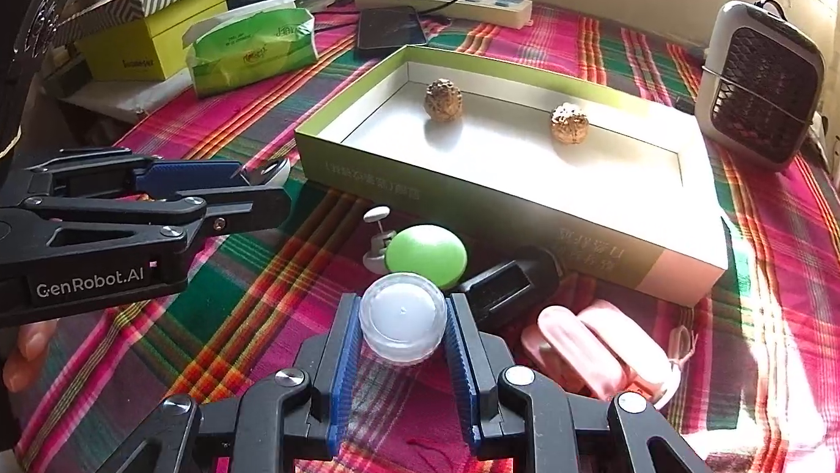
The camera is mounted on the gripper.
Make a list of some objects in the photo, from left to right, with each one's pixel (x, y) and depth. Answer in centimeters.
1. green plastic packet: [245, 51]; 32.9 cm
2. black smartphone: [381, 31]; 39.9 cm
3. green round lid: [434, 253]; 15.3 cm
4. brown round ball: [443, 101]; 25.0 cm
5. black plastic device: [496, 297]; 14.7 cm
6. pink plastic object: [560, 345]; 12.6 cm
7. brown round ball: [570, 125]; 23.1 cm
8. green and white box: [634, 205]; 20.0 cm
9. pink plastic object: [647, 366]; 11.5 cm

